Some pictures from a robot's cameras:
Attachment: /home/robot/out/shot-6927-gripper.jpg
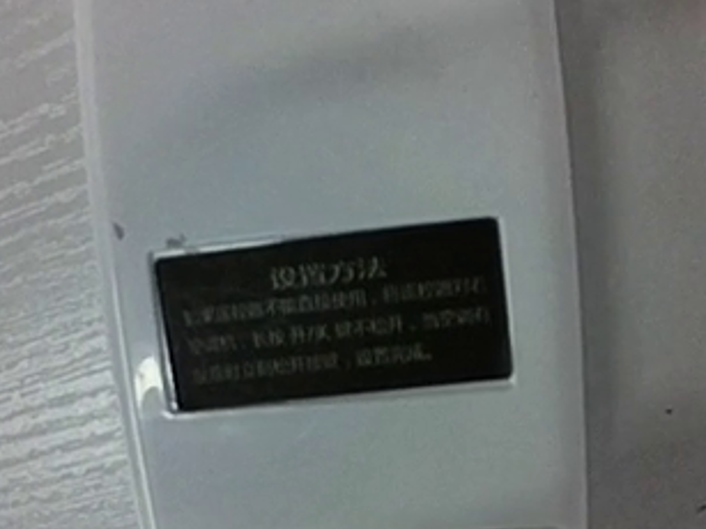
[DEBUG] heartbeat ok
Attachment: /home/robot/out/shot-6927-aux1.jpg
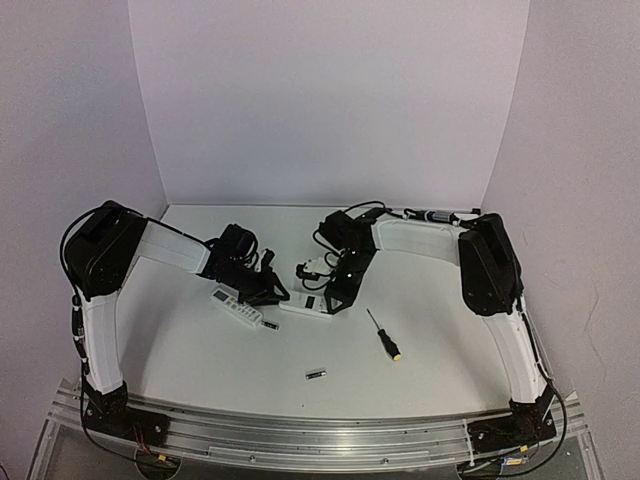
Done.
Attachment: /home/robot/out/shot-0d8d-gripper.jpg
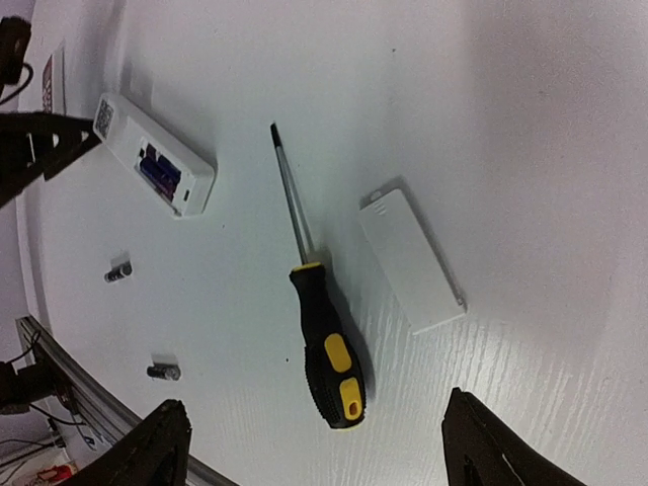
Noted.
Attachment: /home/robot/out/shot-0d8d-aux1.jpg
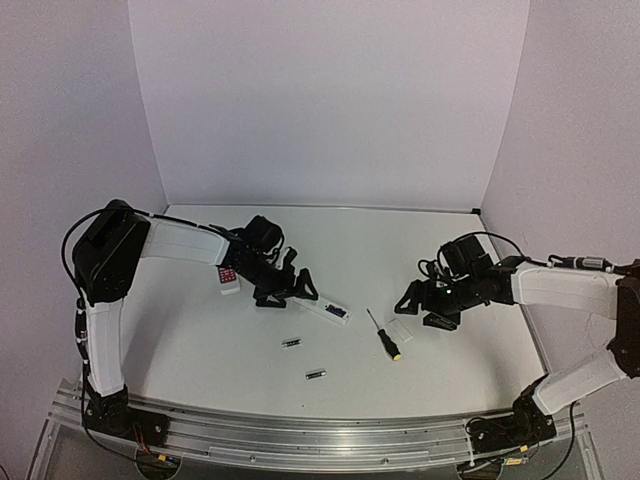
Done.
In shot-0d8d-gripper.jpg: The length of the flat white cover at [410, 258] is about 6.1 centimeters.
